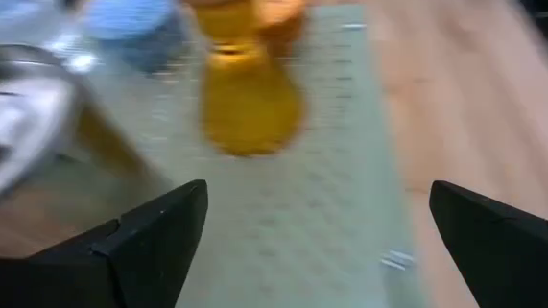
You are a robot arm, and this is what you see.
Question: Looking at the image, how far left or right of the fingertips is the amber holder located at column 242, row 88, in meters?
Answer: left: 0.036 m

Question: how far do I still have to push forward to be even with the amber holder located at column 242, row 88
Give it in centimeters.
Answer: 6.4 cm

